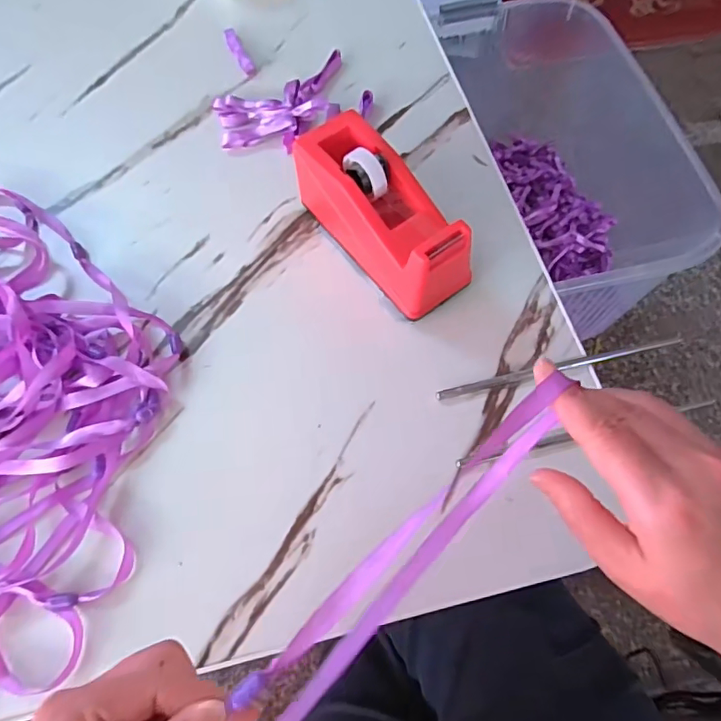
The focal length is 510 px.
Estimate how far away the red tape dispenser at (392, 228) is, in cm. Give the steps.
Edges: (309, 131), (456, 293)
True size ≈ 16.3 cm
Size in pixels = √((456 − 309)² + (293 − 131)²) = 219 px
Depth = focal length × true size ÷ size in pixels = 510 × 16.3 ÷ 219 = 38.0 cm
